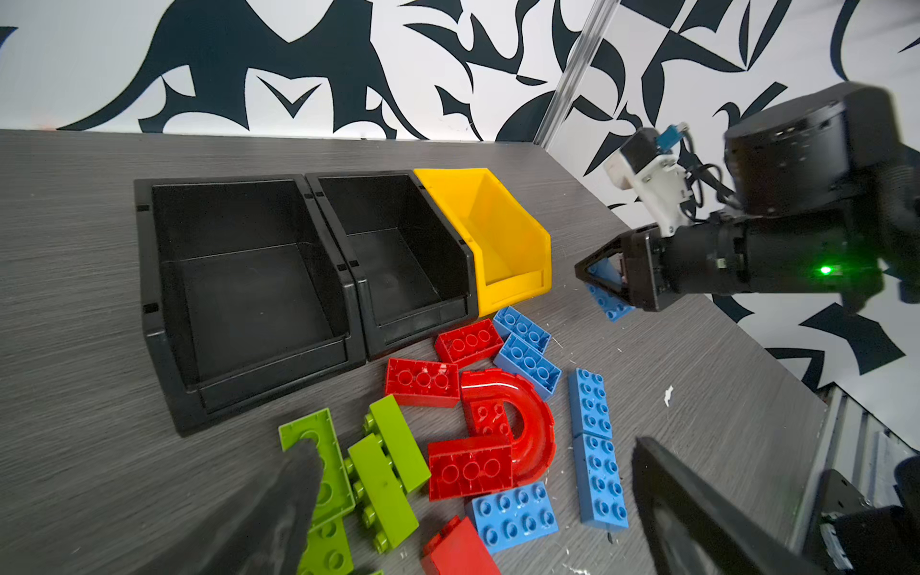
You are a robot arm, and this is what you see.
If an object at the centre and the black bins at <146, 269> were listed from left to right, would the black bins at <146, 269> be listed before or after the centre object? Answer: before
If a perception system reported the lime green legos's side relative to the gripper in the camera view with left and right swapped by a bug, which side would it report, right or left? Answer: right
